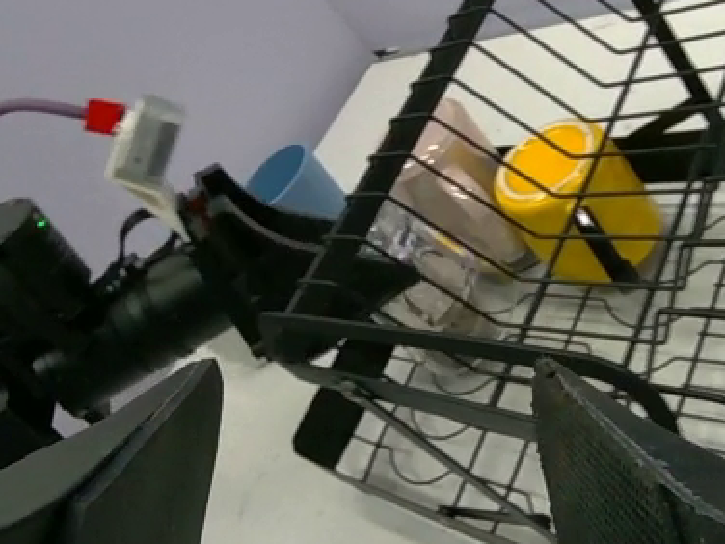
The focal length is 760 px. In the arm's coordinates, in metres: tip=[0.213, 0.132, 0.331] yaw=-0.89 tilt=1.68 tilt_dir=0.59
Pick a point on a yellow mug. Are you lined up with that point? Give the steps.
Yellow mug: at (579, 203)
Spot straight below the gripper: below the image
Error right in the image ≈ -0.012 m
Error up in the image ≈ 0.260 m
Image right, in the arm's axes = (cos(yaw), sin(yaw)) = (cos(-0.89), sin(-0.89)) = (0.629, -0.777)
Image up, in the arm's axes = (-sin(yaw), cos(yaw)) = (0.777, 0.629)
Move = error right * image right + error up * image up = -0.012 * (0.629, -0.777) + 0.260 * (0.777, 0.629) = (0.194, 0.173) m
New position = tip + move = (0.213, 0.132) + (0.194, 0.173) = (0.407, 0.305) m
Length of the move = sqrt(0.194^2 + 0.173^2) = 0.260 m
Lined up (within 0.02 m)? 0.260 >= 0.02, so no
